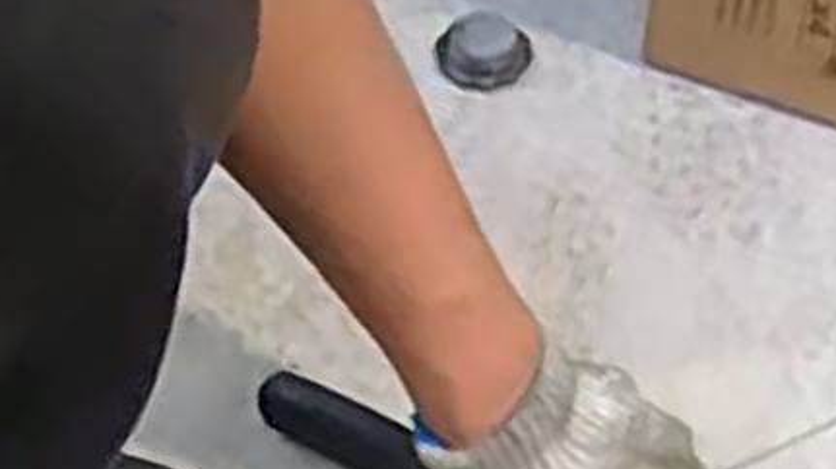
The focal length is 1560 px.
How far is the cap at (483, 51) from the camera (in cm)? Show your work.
Edges: (433, 51), (533, 51)
Actual size ≈ 5.2 cm
Size in the image = 533 - 433 = 100 px
Distance from the camera = focal length × actual size / size in the image = 1560 × 5.2 / 100 = 81.1 cm
